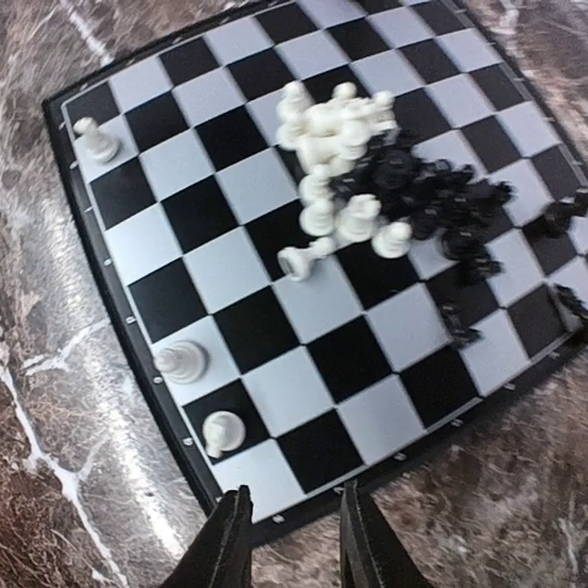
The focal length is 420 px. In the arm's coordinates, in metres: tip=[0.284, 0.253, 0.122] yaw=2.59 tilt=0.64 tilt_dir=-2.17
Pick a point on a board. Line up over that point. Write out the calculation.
Board: pixel (339, 373)
Going straight down, the gripper lands at: (290, 447)
Offset right in the picture: about 0.022 m
Offset up in the picture: about 0.035 m
Picture right, in the arm's axes = (cos(yaw), sin(yaw)) = (cos(2.59), sin(2.59)) = (-0.852, 0.524)
Picture up, in the arm's axes = (-sin(yaw), cos(yaw)) = (-0.524, -0.852)
Move = offset right * picture right + offset up * picture up = 0.022 * (-0.852, 0.524) + 0.035 * (-0.524, -0.852) = (-0.037, -0.018) m
Target = tip + move = (0.284, 0.253) + (-0.037, -0.018) = (0.247, 0.235) m
Length of the move = sqrt((-0.037)^2 + (-0.018)^2) = 0.041 m
Lined up to begin with (within 0.02 m)? 0.041 >= 0.02, so no
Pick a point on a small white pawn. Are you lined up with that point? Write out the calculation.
Small white pawn: pixel (392, 239)
Going straight down, the gripper lands at: (290, 447)
Offset right in the picture: about 0.045 m
Offset up in the picture: about 0.092 m
Picture right, in the arm's axes = (cos(yaw), sin(yaw)) = (cos(2.59), sin(2.59)) = (-0.852, 0.524)
Picture up, in the arm's axes = (-sin(yaw), cos(yaw)) = (-0.524, -0.852)
Move = offset right * picture right + offset up * picture up = 0.045 * (-0.852, 0.524) + 0.092 * (-0.524, -0.852) = (-0.087, -0.055) m
Target = tip + move = (0.284, 0.253) + (-0.087, -0.055) = (0.197, 0.198) m
Length of the move = sqrt((-0.087)^2 + (-0.055)^2) = 0.103 m
Lined up (within 0.02 m)? 0.103 >= 0.02, so no
